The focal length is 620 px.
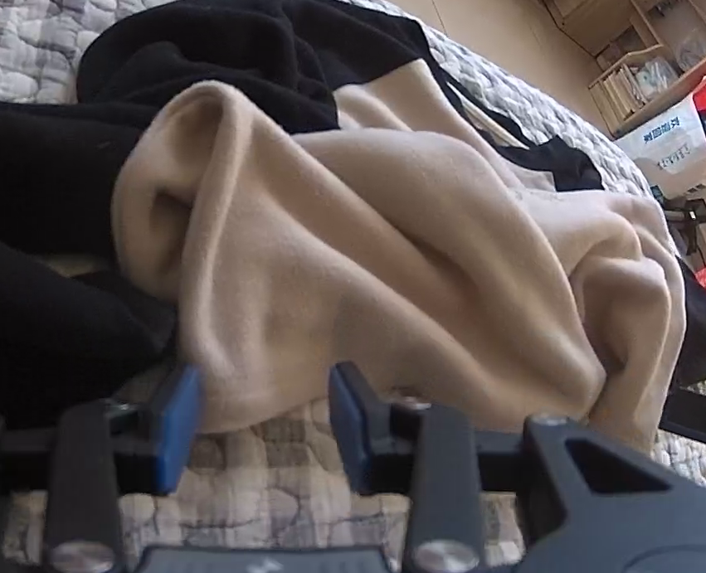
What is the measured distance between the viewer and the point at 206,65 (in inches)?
8.02

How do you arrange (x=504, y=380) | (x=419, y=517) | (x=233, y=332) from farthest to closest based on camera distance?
(x=504, y=380) > (x=233, y=332) > (x=419, y=517)

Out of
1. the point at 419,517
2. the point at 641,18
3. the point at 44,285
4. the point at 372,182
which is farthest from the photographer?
the point at 641,18

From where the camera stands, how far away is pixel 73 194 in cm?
15.5

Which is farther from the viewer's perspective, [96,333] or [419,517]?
[96,333]

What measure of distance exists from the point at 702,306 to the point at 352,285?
0.389 meters

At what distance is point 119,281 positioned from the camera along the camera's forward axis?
0.533 ft

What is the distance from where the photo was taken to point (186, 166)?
0.530 feet

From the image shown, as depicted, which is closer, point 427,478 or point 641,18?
point 427,478

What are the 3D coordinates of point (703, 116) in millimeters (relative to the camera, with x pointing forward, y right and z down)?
(1714, 1146, -507)

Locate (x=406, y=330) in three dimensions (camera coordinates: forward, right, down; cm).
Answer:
(19.3, 1.7, 1.4)

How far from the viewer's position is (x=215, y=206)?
0.157 metres

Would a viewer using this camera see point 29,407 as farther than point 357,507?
No

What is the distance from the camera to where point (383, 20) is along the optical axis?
35.4 centimetres

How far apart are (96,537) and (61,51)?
206 mm

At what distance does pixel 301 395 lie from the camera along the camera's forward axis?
0.182m

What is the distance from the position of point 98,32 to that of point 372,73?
15.7 centimetres

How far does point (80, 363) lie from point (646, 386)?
0.786ft

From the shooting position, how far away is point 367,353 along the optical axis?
19.1 centimetres

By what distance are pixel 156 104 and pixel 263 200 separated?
51 mm

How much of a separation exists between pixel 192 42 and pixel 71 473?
191mm

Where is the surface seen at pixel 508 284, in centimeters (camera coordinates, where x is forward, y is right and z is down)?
(20.9, 5.3, 0.0)

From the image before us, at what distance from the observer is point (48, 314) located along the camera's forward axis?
0.418 ft
